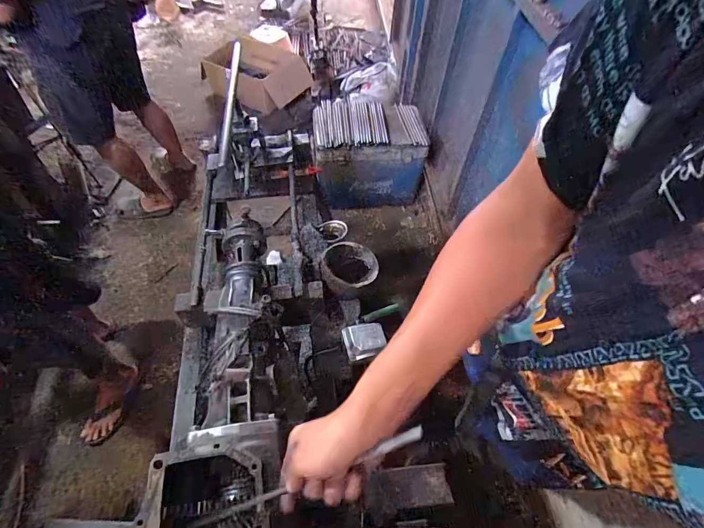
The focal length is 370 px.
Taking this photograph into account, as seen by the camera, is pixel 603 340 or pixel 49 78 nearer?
pixel 603 340

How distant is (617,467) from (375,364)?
201mm

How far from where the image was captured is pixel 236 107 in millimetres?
861

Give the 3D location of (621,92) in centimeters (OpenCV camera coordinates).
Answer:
(15.6, -9.9, 21.5)

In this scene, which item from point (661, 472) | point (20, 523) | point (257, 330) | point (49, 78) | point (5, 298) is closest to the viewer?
point (661, 472)

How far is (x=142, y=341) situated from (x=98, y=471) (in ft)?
1.55

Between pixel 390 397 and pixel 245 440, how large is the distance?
0.27 metres

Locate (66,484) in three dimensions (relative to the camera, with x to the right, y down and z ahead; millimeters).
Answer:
(-889, 685, 1154)

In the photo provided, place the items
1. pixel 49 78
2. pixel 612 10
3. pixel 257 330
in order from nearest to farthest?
pixel 612 10 → pixel 257 330 → pixel 49 78

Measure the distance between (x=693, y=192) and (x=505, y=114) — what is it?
3.866 ft

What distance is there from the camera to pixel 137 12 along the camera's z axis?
1.48 metres

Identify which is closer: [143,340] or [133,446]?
[133,446]

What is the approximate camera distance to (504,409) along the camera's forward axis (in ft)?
1.60

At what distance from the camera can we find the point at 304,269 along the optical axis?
2.665 ft

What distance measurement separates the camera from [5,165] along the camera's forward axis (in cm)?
170.8

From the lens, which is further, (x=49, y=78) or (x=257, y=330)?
(x=49, y=78)

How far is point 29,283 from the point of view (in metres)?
1.42

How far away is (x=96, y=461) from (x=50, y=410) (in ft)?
0.83

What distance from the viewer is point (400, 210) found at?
76.56 inches

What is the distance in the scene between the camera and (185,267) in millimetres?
1802

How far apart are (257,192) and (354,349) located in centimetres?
53.1

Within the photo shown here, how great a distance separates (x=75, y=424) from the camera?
1.28 meters

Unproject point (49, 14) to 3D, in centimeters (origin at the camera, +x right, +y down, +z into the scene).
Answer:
(-105.5, -86.9, 129.3)
